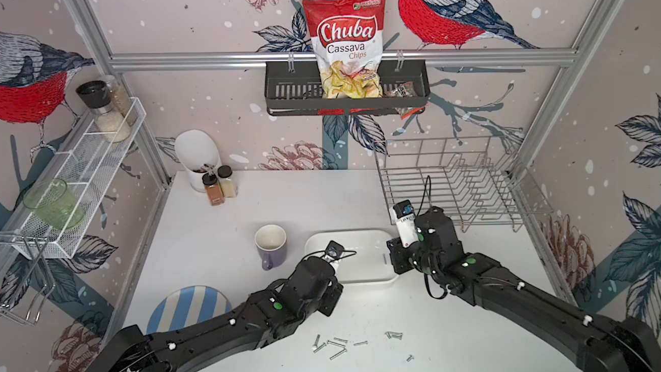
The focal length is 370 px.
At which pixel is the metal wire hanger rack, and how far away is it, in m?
(9, 275), 0.685 m
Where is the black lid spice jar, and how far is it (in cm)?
(96, 95), 79.9 cm
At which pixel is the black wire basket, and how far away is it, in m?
(290, 90), 0.953 m
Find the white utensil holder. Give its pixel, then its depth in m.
(199, 152), 1.129 m
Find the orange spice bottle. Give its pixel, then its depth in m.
(216, 195), 1.130 m
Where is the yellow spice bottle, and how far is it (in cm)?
(230, 188), 114.7 cm
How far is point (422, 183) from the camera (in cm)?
119.1
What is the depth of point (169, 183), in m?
1.259
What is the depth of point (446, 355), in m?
0.859
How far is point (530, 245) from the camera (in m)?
1.067
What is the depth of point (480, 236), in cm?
108.0
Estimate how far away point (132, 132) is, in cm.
89.6
